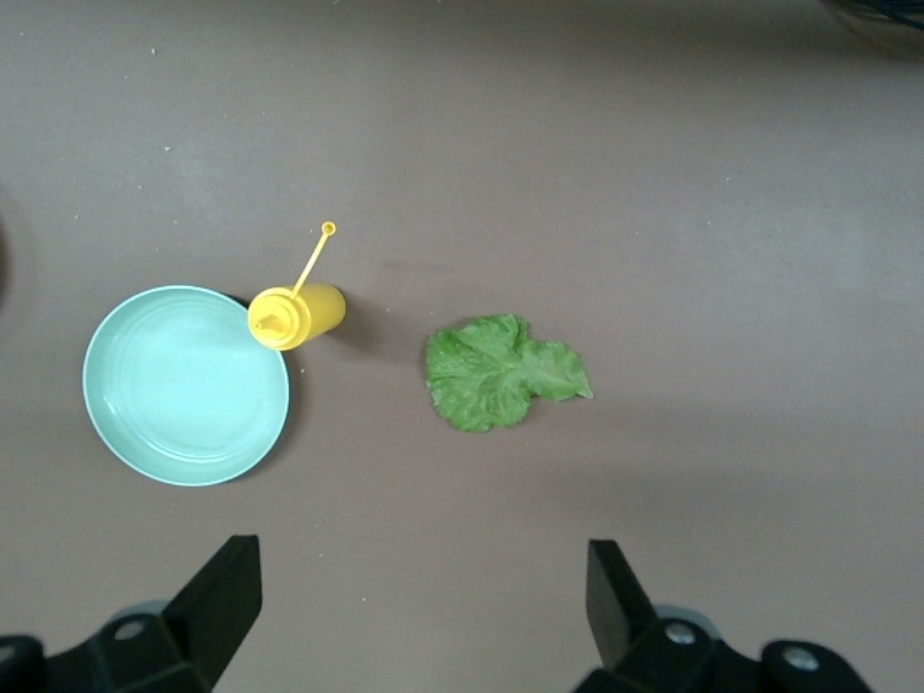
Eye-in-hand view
If the green lettuce leaf and the yellow squeeze bottle @ [286, 316] were both pushed rightward across the camera's view, which of the yellow squeeze bottle @ [286, 316] or the green lettuce leaf would be in the lead? The green lettuce leaf.
To move the yellow squeeze bottle @ [286, 316] toward the middle of the image, do I slide it left or right? Right.
